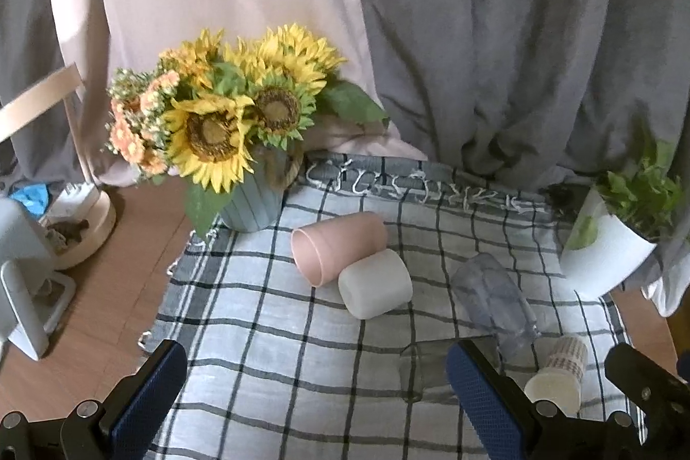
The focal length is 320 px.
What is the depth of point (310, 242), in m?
0.380
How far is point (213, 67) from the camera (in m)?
0.247
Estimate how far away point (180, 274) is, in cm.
40.2
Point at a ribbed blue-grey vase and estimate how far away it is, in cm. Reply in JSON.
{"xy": [252, 208], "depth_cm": 41.3}
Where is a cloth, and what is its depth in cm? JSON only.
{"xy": [284, 455], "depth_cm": 25.9}
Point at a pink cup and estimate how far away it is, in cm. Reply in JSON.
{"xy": [324, 247], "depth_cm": 34.6}
